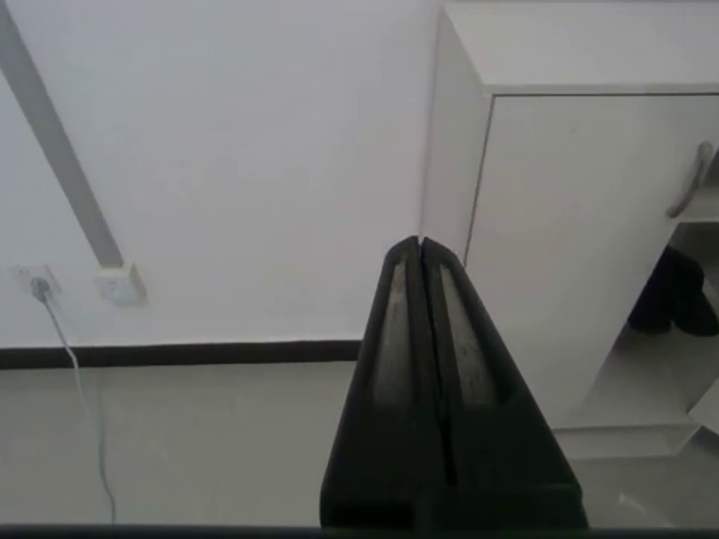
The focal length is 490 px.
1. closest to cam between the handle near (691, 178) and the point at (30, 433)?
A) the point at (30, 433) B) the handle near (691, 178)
B) the handle near (691, 178)
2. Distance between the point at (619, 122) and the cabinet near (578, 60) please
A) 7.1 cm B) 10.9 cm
A) 7.1 cm
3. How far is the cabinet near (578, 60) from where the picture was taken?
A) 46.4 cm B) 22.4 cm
A) 46.4 cm
